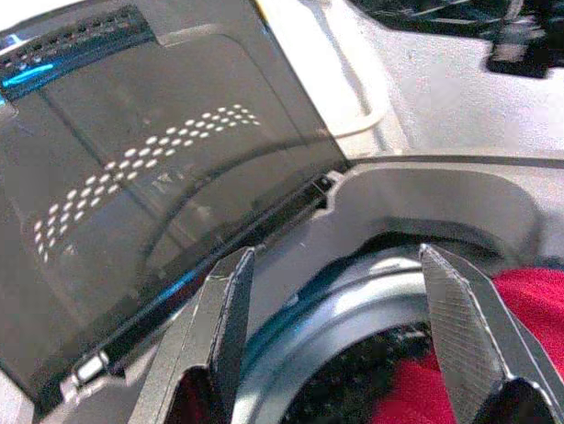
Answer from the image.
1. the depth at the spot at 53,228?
About 14.3 in from the camera.
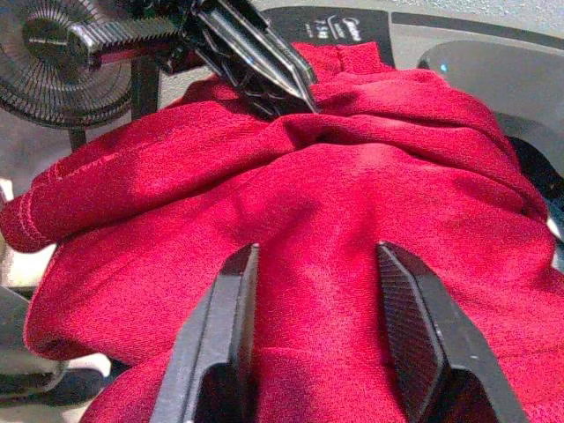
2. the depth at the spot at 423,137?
About 5.2 in from the camera.
